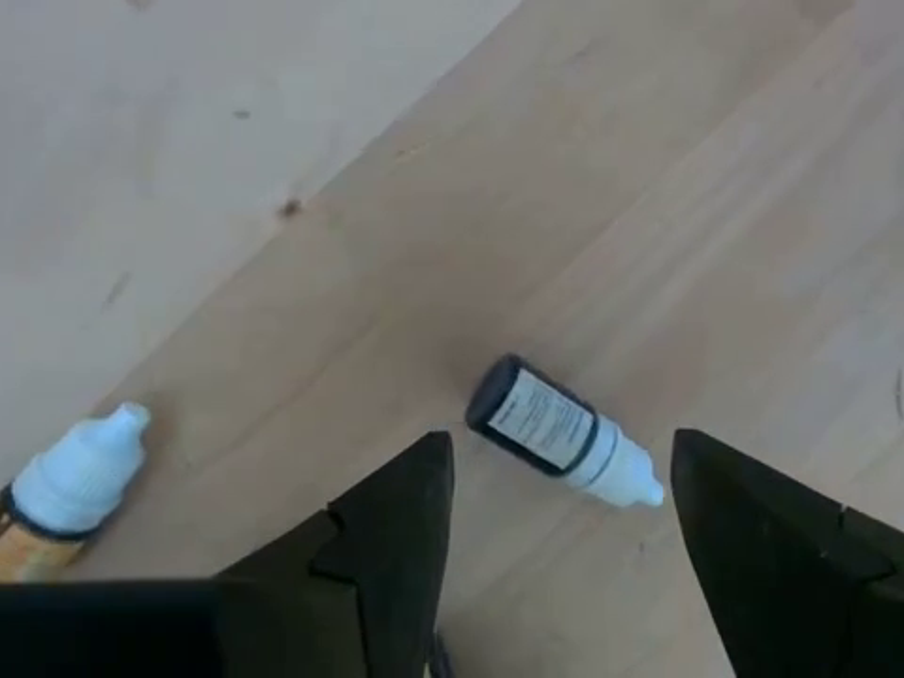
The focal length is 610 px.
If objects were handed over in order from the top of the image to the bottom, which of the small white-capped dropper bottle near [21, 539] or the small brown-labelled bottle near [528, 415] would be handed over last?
the small white-capped dropper bottle
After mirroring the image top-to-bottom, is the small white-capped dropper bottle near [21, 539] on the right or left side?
left
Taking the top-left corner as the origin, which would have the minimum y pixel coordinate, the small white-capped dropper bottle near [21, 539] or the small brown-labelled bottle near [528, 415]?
the small brown-labelled bottle
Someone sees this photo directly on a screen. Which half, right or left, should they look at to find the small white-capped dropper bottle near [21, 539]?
left
